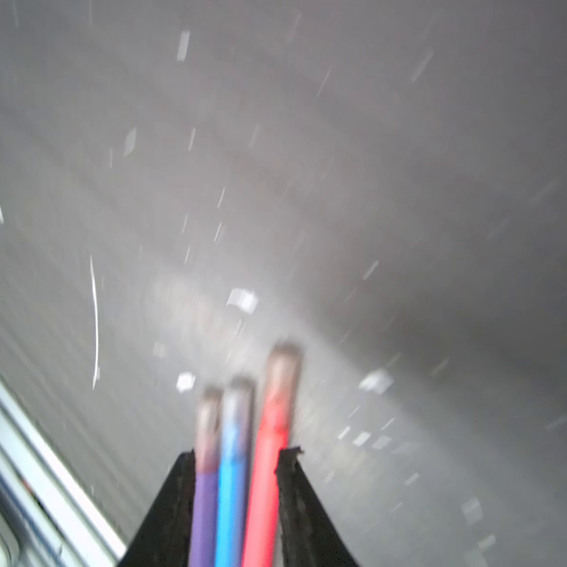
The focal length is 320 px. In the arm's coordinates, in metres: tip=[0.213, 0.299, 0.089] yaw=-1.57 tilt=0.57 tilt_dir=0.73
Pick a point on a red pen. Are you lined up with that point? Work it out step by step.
Red pen: pixel (285, 359)
Where the gripper would land: (290, 387)
Offset right in the picture ≈ -0.004 m
Offset up in the picture ≈ 0.012 m
Picture right, in the arm's axes = (cos(yaw), sin(yaw)) = (cos(-1.57), sin(-1.57)) = (0.001, -1.000)
Picture up, in the arm's axes = (-sin(yaw), cos(yaw)) = (1.000, 0.001)
Move = offset right × picture right + offset up × picture up = -0.004 × (0.001, -1.000) + 0.012 × (1.000, 0.001) = (0.012, 0.004) m
Goal = tip + move = (0.213, 0.299) + (0.012, 0.004) = (0.225, 0.303) m
Distance to move = √(0.012² + 0.004²) = 0.013 m
Lined up (within 0.02 m)? 0.013 < 0.02, so yes
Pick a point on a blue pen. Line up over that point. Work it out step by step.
Blue pen: pixel (238, 392)
Where the gripper would land: (290, 387)
Offset right in the picture ≈ -0.029 m
Offset up in the picture ≈ -0.007 m
Picture right, in the arm's axes = (cos(yaw), sin(yaw)) = (cos(-1.57), sin(-1.57)) = (0.001, -1.000)
Picture up, in the arm's axes = (-sin(yaw), cos(yaw)) = (1.000, 0.001)
Move = offset right × picture right + offset up × picture up = -0.029 × (0.001, -1.000) + (-0.007) × (1.000, 0.001) = (-0.007, 0.029) m
Goal = tip + move = (0.213, 0.299) + (-0.007, 0.029) = (0.206, 0.328) m
Distance to move = √((-0.007)² + 0.029²) = 0.030 m
Lined up before the move (within 0.02 m)? 0.030 ≥ 0.02, so no
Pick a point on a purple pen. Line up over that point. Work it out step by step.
Purple pen: pixel (210, 404)
Where the gripper would land: (290, 387)
Offset right in the picture ≈ -0.045 m
Offset up in the picture ≈ -0.014 m
Picture right, in the arm's axes = (cos(yaw), sin(yaw)) = (cos(-1.57), sin(-1.57)) = (0.001, -1.000)
Picture up, in the arm's axes = (-sin(yaw), cos(yaw)) = (1.000, 0.001)
Move = offset right × picture right + offset up × picture up = -0.045 × (0.001, -1.000) + (-0.014) × (1.000, 0.001) = (-0.014, 0.045) m
Goal = tip + move = (0.213, 0.299) + (-0.014, 0.045) = (0.199, 0.344) m
Distance to move = √((-0.014)² + 0.045²) = 0.047 m
Lined up before the move (within 0.02 m)? 0.047 ≥ 0.02, so no
